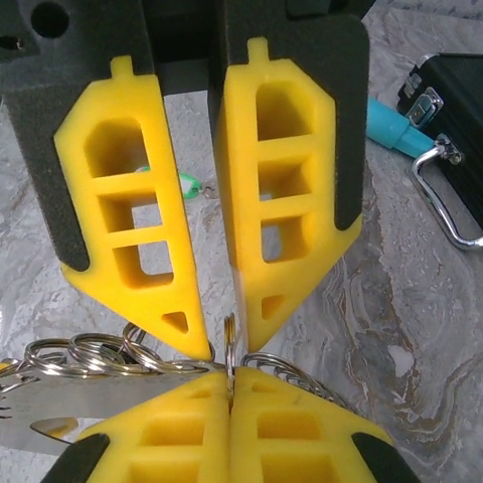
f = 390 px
Check whether the metal handle sits less than 0.6 meters away from the jaw tips. Reply YES or NO.

YES

